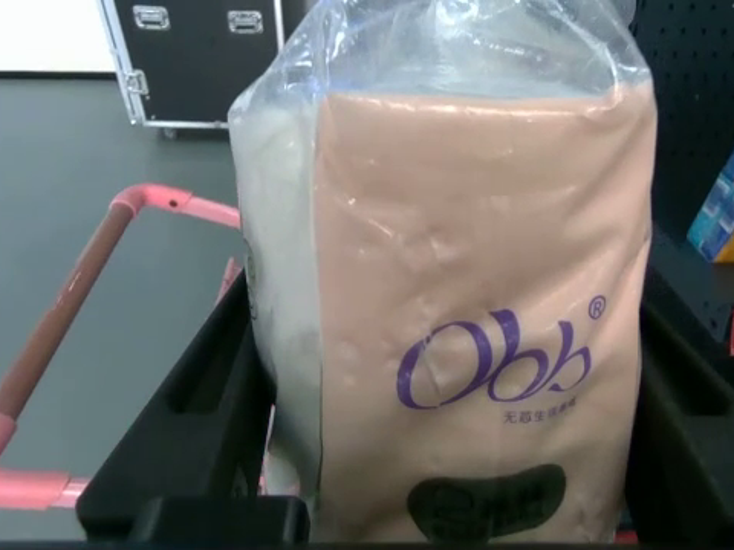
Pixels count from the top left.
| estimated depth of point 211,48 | 7.3 feet |
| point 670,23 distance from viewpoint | 1.9 feet |
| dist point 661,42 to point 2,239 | 7.3 feet |
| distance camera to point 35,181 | 7.4 feet |
